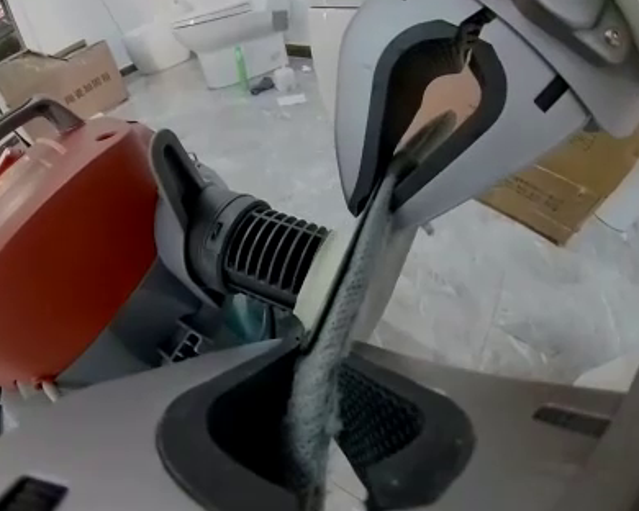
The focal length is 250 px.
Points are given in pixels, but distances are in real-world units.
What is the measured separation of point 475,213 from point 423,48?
67.9cm

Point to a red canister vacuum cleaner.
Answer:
[30, 248]

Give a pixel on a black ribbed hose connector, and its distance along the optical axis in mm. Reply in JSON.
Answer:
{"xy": [269, 248], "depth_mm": 115}

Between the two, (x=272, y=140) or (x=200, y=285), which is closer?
(x=200, y=285)

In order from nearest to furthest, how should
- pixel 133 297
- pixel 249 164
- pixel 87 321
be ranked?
1. pixel 87 321
2. pixel 133 297
3. pixel 249 164

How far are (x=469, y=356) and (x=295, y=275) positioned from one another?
0.495 metres

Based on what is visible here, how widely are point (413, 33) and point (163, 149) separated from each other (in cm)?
11.7

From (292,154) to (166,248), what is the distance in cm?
75.5

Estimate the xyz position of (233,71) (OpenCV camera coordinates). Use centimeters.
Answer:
(-49.6, -106.3, 114.4)

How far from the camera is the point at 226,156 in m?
0.804

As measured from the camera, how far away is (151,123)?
3.320 ft

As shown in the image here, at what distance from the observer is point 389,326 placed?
489mm

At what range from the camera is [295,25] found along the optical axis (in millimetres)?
1274

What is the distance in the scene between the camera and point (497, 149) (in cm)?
7.5

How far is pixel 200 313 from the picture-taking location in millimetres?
158

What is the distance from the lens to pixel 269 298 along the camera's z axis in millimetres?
119

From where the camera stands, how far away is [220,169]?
0.762 meters

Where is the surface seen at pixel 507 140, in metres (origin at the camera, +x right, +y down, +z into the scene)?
(0.069, -0.039, 0.072)

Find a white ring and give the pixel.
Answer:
[320, 275]

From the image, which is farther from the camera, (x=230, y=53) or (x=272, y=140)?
(x=230, y=53)
